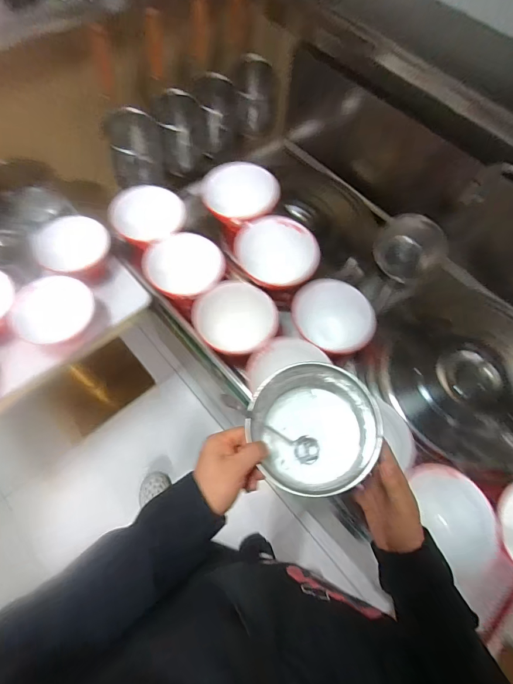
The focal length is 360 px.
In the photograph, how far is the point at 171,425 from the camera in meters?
1.480

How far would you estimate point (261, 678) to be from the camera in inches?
9.23

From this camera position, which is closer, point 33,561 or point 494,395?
point 494,395

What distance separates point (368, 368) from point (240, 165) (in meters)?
0.526

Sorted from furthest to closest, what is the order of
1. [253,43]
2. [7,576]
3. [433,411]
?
[7,576] > [253,43] > [433,411]

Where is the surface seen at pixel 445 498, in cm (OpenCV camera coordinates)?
(33.7, 27.7, 63.7)

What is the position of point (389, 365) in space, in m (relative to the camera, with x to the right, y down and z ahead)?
(0.290, 0.052, 0.780)

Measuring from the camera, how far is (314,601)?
340 millimetres

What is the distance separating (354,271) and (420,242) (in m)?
0.176

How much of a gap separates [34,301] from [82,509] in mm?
987

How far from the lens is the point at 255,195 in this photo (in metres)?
0.803

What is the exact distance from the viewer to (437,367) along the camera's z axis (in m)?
0.764

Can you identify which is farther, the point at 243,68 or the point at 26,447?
the point at 26,447

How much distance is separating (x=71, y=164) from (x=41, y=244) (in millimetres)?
307

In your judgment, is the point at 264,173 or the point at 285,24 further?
the point at 285,24

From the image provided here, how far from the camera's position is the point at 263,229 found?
3.125 ft

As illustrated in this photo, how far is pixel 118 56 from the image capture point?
87.4 cm

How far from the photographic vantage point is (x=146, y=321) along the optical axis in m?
1.479

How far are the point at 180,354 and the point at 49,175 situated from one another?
75.8 centimetres

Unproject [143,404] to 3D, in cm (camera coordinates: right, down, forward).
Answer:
(-47.9, 26.5, 152.2)

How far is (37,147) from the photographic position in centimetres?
95.0

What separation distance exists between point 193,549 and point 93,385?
124.1 cm

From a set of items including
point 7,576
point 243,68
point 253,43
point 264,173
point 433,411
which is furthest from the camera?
point 7,576
